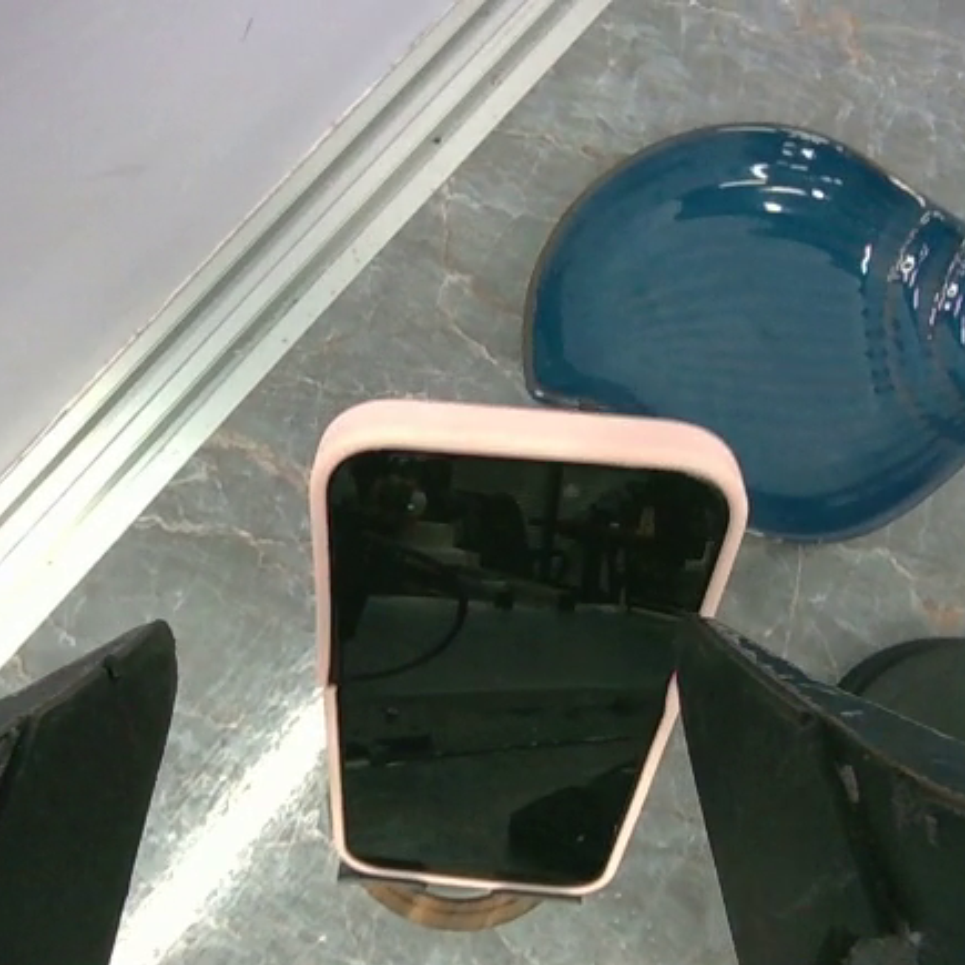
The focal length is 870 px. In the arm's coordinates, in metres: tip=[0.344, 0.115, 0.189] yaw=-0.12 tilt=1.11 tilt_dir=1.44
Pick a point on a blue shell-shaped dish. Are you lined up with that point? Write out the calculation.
Blue shell-shaped dish: pixel (810, 344)
Going straight down, the gripper lands at: (424, 658)
Error right in the picture ~ 0.150 m
Error up in the picture ~ 0.132 m
Picture right, in the arm's axes = (cos(yaw), sin(yaw)) = (cos(-0.12), sin(-0.12)) = (0.993, -0.120)
Picture up, in the arm's axes = (-sin(yaw), cos(yaw)) = (0.120, 0.993)
Move = error right * picture right + error up * picture up = 0.150 * (0.993, -0.120) + 0.132 * (0.120, 0.993) = (0.165, 0.113) m
Goal = tip + move = (0.344, 0.115) + (0.165, 0.113) = (0.509, 0.228) m
Length of the move = sqrt(0.165**2 + 0.113**2) = 0.200 m
Lined up (within 0.02 m)? 0.200 >= 0.02, so no
